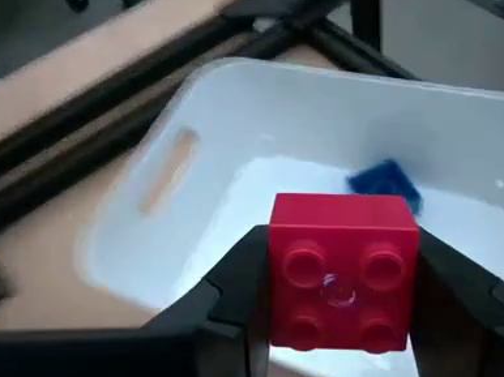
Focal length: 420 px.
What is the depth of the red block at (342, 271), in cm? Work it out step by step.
Actual size ≈ 3.3 cm
Endpoints: (342, 347), (344, 194)
Size in the image = √((344 - 342)² + (347 - 194)²) = 153 px
Distance = focal length × actual size / size in the image = 420 × 3.3 / 153 = 9.1 cm
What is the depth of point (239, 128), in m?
0.271
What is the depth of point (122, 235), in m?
0.209
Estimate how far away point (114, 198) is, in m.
0.202
